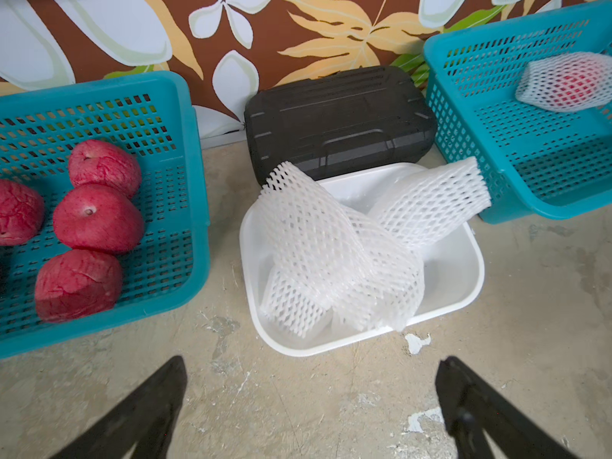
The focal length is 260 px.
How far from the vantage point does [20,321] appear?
0.981 feet

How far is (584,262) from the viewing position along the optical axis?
12.95 inches

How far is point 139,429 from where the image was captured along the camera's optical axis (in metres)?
0.071

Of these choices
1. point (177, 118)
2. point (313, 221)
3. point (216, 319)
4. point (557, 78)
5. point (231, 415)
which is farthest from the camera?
point (557, 78)

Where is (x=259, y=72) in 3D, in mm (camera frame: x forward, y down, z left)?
(360, -205, 64)

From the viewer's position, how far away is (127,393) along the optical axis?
27.8 cm

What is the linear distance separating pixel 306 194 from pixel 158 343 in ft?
0.752

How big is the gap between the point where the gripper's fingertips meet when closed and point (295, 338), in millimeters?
155

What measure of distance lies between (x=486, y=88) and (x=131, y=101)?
1.701 ft

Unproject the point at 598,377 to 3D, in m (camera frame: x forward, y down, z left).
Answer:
(0.281, 0.156, -0.330)

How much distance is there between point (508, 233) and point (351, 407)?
29.5cm

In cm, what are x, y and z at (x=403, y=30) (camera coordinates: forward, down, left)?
(36.1, -26.7, -14.0)

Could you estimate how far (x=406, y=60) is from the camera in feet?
1.330

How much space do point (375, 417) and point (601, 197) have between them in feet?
1.004

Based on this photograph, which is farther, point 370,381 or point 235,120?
point 235,120

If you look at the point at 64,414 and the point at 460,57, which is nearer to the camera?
the point at 64,414

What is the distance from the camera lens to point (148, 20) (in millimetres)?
278

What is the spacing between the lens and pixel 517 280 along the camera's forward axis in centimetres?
32.0

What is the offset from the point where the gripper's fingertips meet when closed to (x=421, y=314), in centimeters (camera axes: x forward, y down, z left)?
(14.7, 2.7, -10.7)

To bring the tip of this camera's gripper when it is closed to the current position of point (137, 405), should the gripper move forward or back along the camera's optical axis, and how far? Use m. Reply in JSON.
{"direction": "back", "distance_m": 0.024}

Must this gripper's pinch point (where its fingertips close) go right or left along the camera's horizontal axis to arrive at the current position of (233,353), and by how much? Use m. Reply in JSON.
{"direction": "left", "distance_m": 0.084}

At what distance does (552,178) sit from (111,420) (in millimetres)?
533

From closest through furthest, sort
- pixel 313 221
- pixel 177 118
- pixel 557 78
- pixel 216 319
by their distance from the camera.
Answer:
pixel 313 221
pixel 216 319
pixel 177 118
pixel 557 78

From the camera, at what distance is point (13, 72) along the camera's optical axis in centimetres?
28.6

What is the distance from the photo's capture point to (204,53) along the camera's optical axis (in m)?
0.319

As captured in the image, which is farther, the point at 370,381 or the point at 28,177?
the point at 28,177

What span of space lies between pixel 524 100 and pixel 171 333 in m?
0.610
